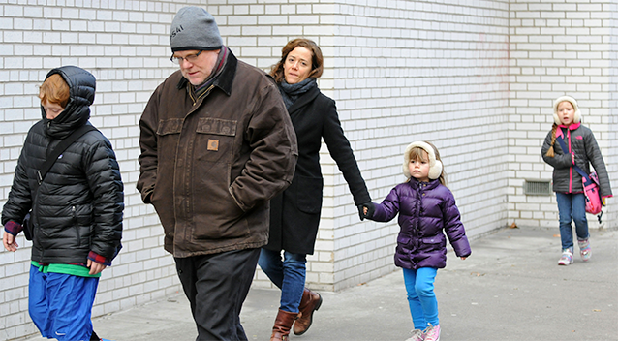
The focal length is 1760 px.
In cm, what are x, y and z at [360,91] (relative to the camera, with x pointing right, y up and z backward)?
(45, 69, -1542)

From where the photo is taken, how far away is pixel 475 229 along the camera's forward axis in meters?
20.4

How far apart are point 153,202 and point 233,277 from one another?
0.63 metres

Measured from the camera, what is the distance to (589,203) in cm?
1709

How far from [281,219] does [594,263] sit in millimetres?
6932

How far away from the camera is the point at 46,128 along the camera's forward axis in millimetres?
9321

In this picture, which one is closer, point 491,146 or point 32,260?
point 32,260

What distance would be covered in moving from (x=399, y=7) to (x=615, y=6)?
5746 millimetres

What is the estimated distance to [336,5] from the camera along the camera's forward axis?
1443 centimetres

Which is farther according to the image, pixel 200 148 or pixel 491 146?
pixel 491 146

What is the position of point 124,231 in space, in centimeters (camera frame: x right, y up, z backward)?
(-140, -46, -1337)

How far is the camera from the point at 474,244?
65.3 feet

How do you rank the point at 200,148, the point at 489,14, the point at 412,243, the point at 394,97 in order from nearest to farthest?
1. the point at 200,148
2. the point at 412,243
3. the point at 394,97
4. the point at 489,14

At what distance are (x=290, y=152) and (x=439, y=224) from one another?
2.94 metres

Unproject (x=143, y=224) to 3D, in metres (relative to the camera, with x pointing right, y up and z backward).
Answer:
(-1.28, -0.42, -13.67)

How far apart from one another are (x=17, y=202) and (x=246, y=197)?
1.97 m

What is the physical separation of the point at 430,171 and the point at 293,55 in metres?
1.14

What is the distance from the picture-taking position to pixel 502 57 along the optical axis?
22.1 meters

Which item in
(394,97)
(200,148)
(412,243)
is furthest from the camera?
(394,97)

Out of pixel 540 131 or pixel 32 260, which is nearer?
pixel 32 260

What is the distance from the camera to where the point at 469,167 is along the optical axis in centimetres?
2004

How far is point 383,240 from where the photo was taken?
1642 centimetres

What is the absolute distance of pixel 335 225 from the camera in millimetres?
14749
